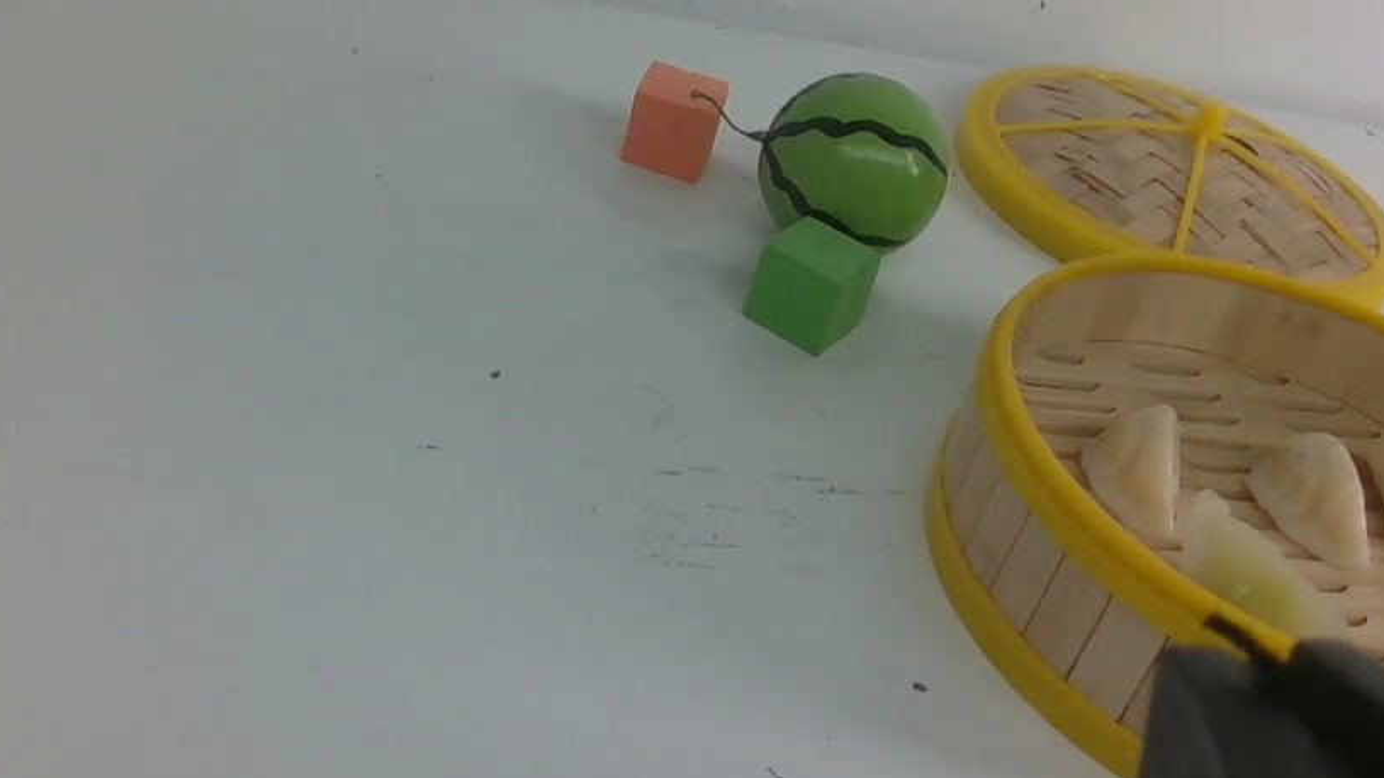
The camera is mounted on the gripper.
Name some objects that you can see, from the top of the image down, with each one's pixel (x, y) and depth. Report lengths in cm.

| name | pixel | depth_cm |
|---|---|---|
| orange cube | [675, 121] | 66.2 |
| green toy watermelon | [861, 155] | 59.8 |
| green cube | [812, 284] | 57.4 |
| white dumpling | [1133, 466] | 49.6 |
| white dumpling | [1310, 488] | 50.7 |
| white dumpling | [1223, 554] | 46.3 |

